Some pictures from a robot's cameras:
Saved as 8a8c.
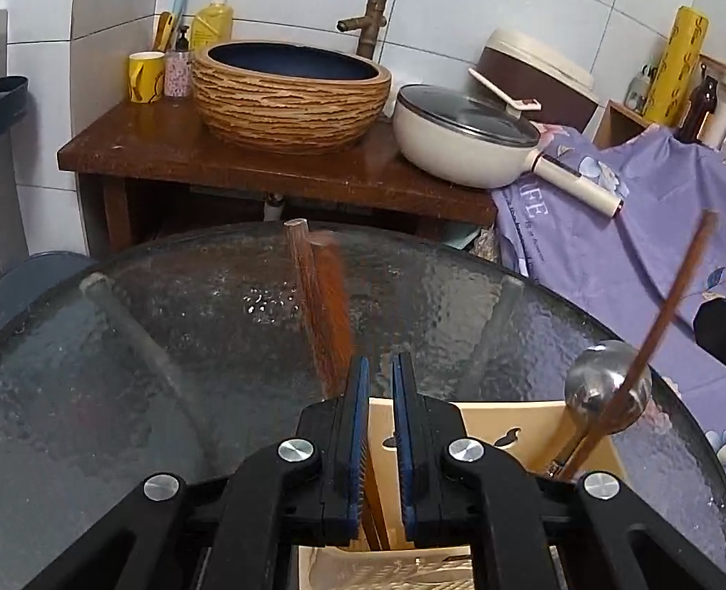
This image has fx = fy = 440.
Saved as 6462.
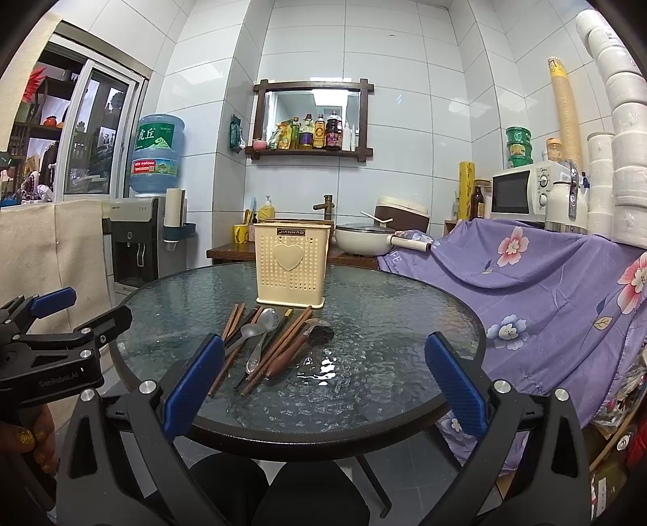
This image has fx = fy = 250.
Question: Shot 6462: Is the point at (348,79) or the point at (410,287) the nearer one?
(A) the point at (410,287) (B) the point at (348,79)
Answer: (A) the point at (410,287)

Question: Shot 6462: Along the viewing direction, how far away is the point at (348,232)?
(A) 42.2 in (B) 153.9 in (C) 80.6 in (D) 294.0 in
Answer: (A) 42.2 in

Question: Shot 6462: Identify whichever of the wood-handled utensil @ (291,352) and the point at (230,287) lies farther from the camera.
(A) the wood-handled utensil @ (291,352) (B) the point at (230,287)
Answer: (B) the point at (230,287)

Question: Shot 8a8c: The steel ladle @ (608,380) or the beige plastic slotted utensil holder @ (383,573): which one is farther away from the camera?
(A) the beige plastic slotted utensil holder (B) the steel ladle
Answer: (B) the steel ladle

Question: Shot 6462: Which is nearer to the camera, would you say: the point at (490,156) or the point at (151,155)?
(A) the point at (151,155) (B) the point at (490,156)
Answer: (A) the point at (151,155)

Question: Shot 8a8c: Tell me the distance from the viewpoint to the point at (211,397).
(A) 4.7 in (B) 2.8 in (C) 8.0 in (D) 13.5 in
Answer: (D) 13.5 in

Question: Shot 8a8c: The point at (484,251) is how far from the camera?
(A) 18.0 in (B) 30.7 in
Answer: (B) 30.7 in

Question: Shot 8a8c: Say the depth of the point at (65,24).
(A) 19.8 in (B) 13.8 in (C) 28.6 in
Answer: (A) 19.8 in

